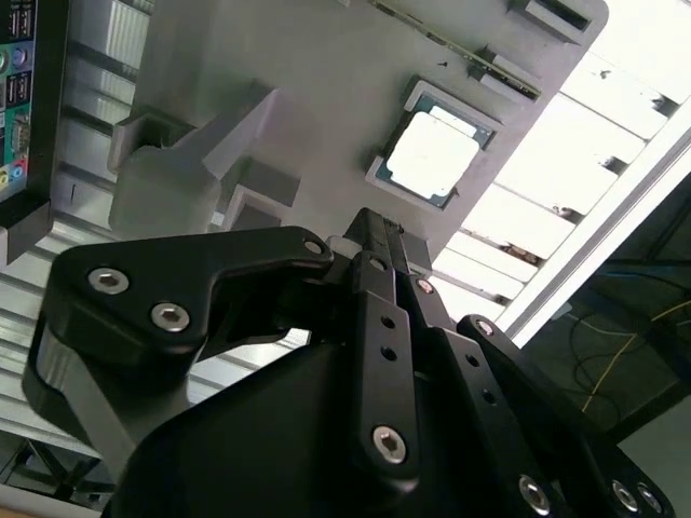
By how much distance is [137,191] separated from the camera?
12.9 centimetres

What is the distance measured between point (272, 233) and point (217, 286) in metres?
0.027

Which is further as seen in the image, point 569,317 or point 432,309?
point 569,317

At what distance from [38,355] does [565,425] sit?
0.353 ft

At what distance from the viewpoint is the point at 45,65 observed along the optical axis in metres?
0.232

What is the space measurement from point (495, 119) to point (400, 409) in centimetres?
21.4

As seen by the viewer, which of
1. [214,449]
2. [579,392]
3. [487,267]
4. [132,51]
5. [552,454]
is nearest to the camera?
[214,449]

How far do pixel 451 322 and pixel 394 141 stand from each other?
153 mm

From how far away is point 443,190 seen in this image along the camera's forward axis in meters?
0.256

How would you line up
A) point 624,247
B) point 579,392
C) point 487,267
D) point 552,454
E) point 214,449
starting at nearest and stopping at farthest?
1. point 214,449
2. point 552,454
3. point 487,267
4. point 624,247
5. point 579,392

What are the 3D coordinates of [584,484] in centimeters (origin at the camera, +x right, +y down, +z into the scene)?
(4.7, 4.5, 8.3)

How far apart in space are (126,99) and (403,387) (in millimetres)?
260

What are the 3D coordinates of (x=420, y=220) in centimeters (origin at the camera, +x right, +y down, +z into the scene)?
(5.1, -2.3, 28.4)

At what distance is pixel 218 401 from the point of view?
0.222ft

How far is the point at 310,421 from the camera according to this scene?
72 millimetres

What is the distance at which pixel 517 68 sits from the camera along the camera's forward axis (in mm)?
212

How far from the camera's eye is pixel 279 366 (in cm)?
8.1

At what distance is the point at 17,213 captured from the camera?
0.843 feet

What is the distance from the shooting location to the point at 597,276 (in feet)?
4.034

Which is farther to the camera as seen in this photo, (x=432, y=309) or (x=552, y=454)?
(x=432, y=309)

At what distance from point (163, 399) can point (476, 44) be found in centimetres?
23.2

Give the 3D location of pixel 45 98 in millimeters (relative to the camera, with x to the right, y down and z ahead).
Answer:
(-170, -90, 241)
